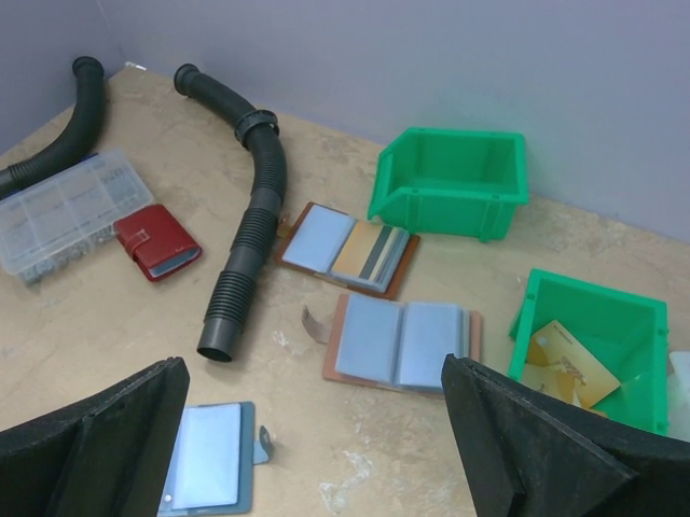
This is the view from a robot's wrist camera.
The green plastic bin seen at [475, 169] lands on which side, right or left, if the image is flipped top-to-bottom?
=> right
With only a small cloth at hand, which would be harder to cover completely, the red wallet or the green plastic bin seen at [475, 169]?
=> the green plastic bin
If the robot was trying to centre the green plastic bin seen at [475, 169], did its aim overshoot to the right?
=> no
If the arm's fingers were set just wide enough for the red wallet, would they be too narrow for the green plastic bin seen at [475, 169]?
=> yes
